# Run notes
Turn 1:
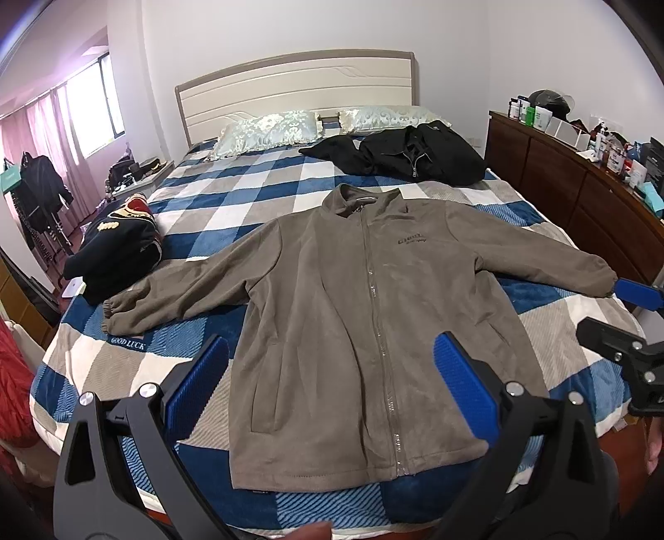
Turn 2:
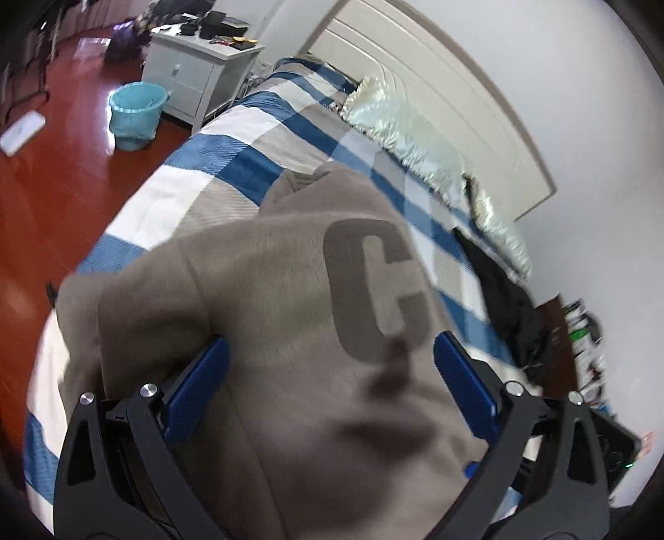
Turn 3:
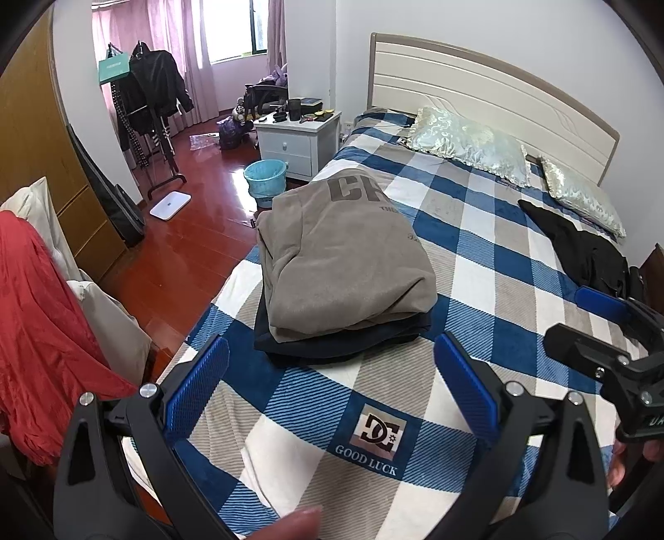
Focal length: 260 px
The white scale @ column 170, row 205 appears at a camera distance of 166.2 cm.
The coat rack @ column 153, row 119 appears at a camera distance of 138.4 cm.
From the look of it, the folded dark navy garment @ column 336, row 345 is 38.7 cm from the camera.
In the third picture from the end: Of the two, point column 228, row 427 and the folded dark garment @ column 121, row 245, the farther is the folded dark garment @ column 121, row 245.
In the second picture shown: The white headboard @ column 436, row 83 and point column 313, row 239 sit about 134.9 cm from each other.
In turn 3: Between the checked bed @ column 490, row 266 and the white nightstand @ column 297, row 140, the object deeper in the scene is the white nightstand.
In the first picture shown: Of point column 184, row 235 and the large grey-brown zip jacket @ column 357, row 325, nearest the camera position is the large grey-brown zip jacket @ column 357, row 325.
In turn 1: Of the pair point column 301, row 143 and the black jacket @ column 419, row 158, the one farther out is point column 301, row 143.
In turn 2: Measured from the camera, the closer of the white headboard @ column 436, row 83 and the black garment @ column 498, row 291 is the black garment.
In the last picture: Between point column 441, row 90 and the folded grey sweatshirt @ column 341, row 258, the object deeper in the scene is point column 441, row 90.
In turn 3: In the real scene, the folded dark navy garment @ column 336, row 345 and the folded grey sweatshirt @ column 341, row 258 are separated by 13.8 cm, point to point.
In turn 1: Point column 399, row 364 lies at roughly 34.1 cm from the camera.
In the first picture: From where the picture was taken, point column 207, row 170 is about 123.9 cm away.
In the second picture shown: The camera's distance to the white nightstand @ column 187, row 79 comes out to 77.6 cm.
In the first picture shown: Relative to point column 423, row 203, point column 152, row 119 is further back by 75.9 cm.
